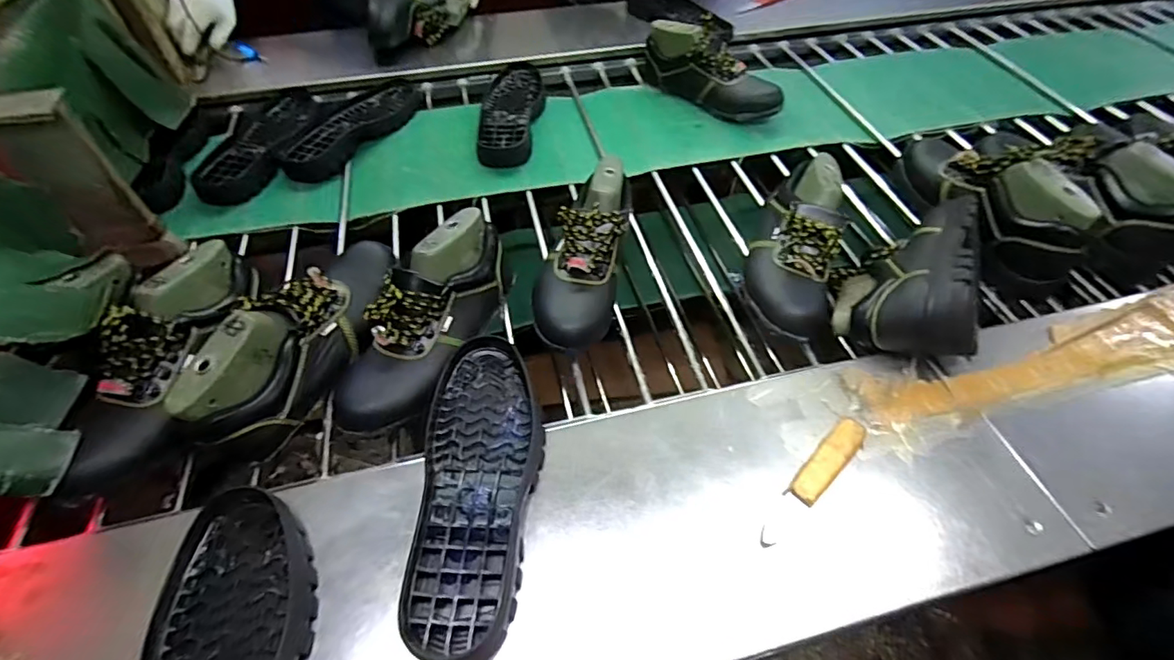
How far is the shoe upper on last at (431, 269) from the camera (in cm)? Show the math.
Edges: (497, 233), (335, 426)
Real size ≈ 28.4 cm
Apparent size = √((497 - 335)² + (426 - 233)²) = 252 px
Focal length ≈ 530 px
Depth = focal length × real size / apparent size = 530 × 28.4 / 252 = 59.7 cm
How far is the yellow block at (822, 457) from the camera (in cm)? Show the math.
Edges: (859, 422), (797, 499)
Real size ≈ 9.6 cm
Apparent size = √((859 - 797)² + (499 - 422)²) = 99 px
Depth = focal length × real size / apparent size = 530 × 9.6 / 99 = 51.4 cm
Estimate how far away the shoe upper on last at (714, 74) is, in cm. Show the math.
Edges: (648, 34), (784, 100)
Real size ≈ 27.9 cm
Apparent size = √((784 - 648)² + (100 - 34)²) = 151 px
Depth = focal length × real size / apparent size = 530 × 27.9 / 151 = 97.9 cm
